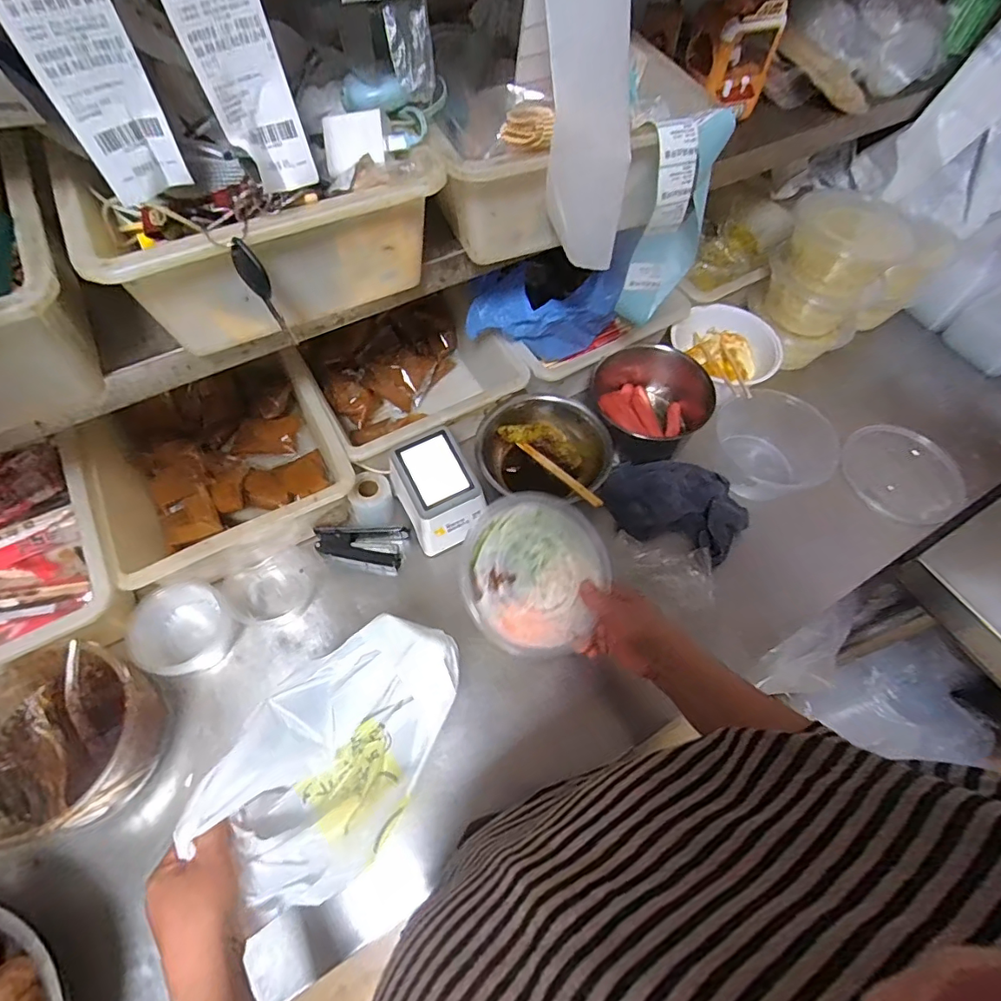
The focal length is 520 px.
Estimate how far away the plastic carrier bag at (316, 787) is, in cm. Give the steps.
Edges: (453, 639), (244, 909)
Real size ~ 30.4 cm
Apparent size = sqrt((453 - 244)**2 + (909 - 639)**2) = 341 px
Depth = focal length * real size / apparent size = 520 * 30.4 / 341 = 46.4 cm
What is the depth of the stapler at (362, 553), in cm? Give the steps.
Edges: (315, 544), (408, 543)
Real size ~ 12.2 cm
Apparent size = sqrt((408 - 315)**2 + (544 - 543)**2) = 93 px
Depth = focal length * real size / apparent size = 520 * 12.2 / 93 = 68.2 cm
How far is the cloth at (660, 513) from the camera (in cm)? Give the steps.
Edges: (605, 481), (746, 529)
Real size ~ 20.7 cm
Apparent size = sqrt((746 - 605)**2 + (529 - 481)**2) = 149 px
Depth = focal length * real size / apparent size = 520 * 20.7 / 149 = 72.2 cm
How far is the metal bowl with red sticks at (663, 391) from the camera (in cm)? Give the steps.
Edges: (587, 404), (716, 404)
Real size ~ 18.9 cm
Apparent size = 716 - 587 = 129 px
Depth = focal length * real size / apparent size = 520 * 18.9 / 129 = 76.2 cm
